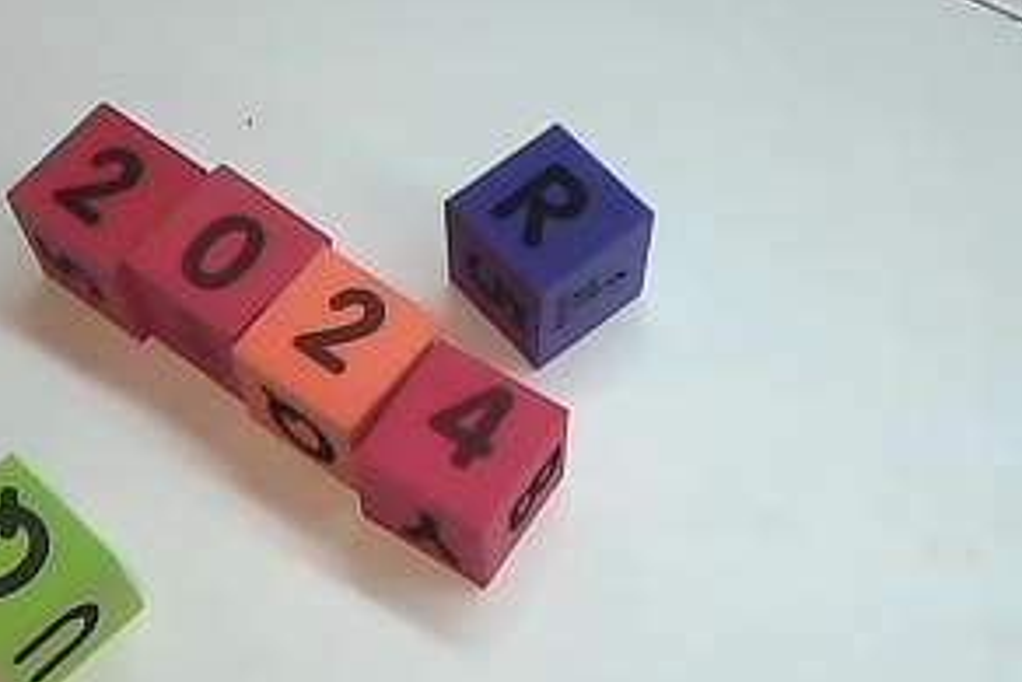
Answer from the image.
- If this photo were rotated 180 degrees, which side would the orange block located at column 334, row 344 be on, right or left?
- right
- If the photo were a map with north at the top, would the green block located at column 8, row 564 be south of the red cube located at column 460, row 456?
- yes
- Someone named the side of the green block located at column 8, row 564 that the red cube located at column 460, row 456 is on and got it wrong. Which side did they name, right or left?
- left
- If the purple block located at column 544, row 232 is tapped gently on its right side as the camera sees it, so it shifts a bit, are the green block located at column 8, row 564 and the purple block located at column 544, row 232 further apart or closer together afterwards?
- closer together
- If every pixel's x is replaced by image width minus x, does the orange block located at column 334, row 344 then sit to the right or left of the purple block located at column 544, row 232?
- right
